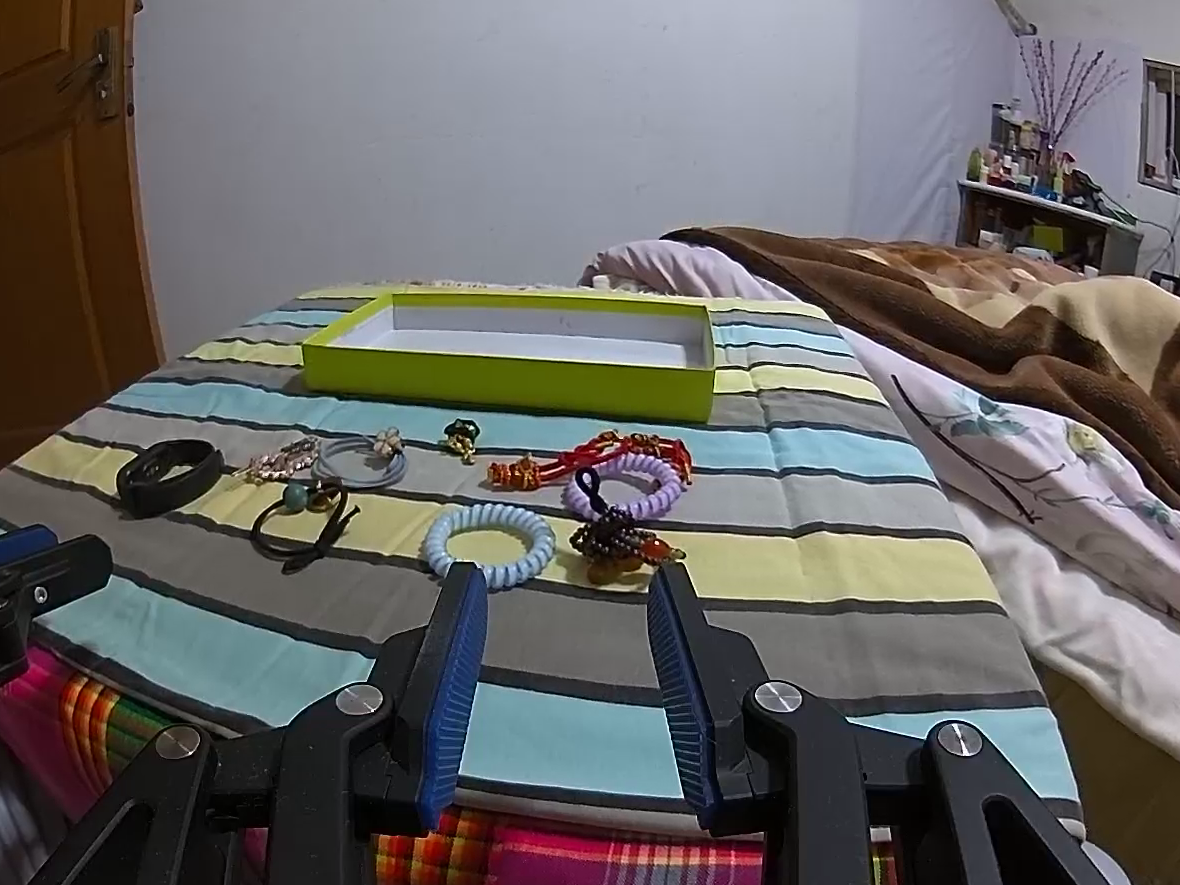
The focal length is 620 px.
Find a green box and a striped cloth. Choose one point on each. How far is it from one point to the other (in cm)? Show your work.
Green box: pixel (464, 327), depth: about 52.4 cm
Striped cloth: pixel (814, 525), depth: about 26.8 cm
Offset in the image plane: about 24.2 cm
Depth offset = 52.4 - 26.8 = 25.6 cm
Straight-line distance = sqrt(offset in the image plane^2 + depth offset^2) = sqrt(24.2^2 + 25.6^2) = 35.2 cm
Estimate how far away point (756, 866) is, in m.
0.125
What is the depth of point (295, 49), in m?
1.137
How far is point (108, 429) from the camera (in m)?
0.354
